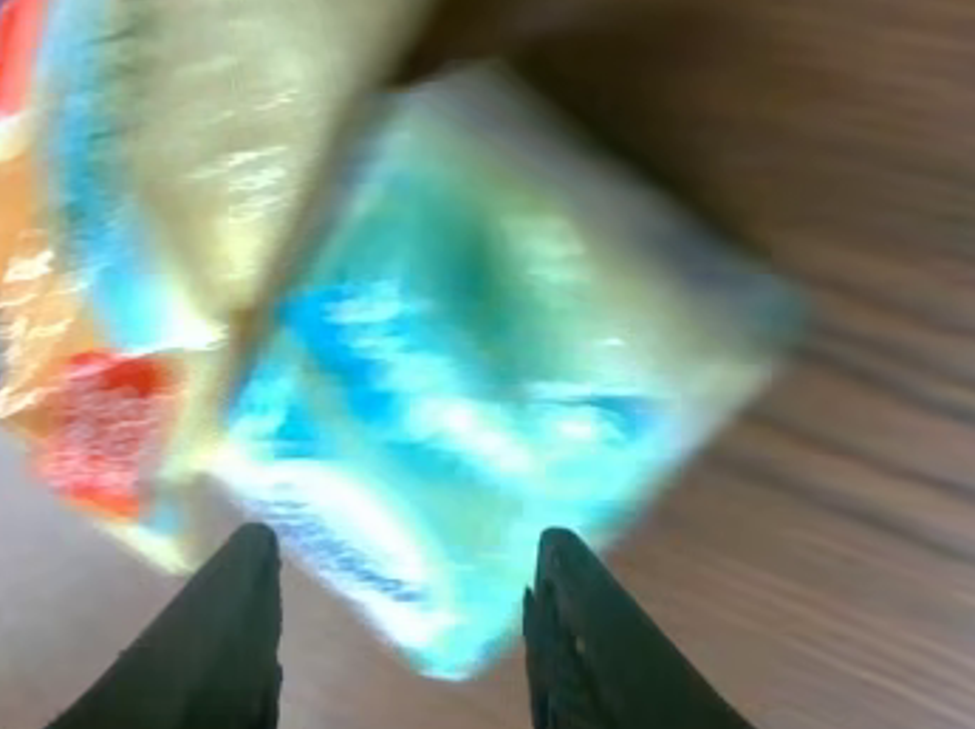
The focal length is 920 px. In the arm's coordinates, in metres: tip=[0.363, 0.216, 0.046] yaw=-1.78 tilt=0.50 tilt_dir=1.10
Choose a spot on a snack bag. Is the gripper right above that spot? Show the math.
Snack bag: pixel (532, 334)
Going straight down, the gripper lands at: (498, 456)
Gap right in the image: about 0.004 m
Gap up in the image: about 0.017 m
Image right, in the arm's axes = (cos(yaw), sin(yaw)) = (cos(-1.78), sin(-1.78)) = (-0.208, -0.978)
Image up, in the arm's axes = (-sin(yaw), cos(yaw)) = (0.978, -0.208)
Move = gap right * image right + gap up * image up = 0.004 * (-0.208, -0.978) + 0.017 * (0.978, -0.208) = (0.016, -0.007) m
Goal = tip + move = (0.363, 0.216) + (0.016, -0.007) = (0.379, 0.209) m
Distance to move = sqrt(0.016^2 + (-0.007)^2) = 0.017 m
Lined up (within 0.02 m)? 0.017 < 0.02, so yes
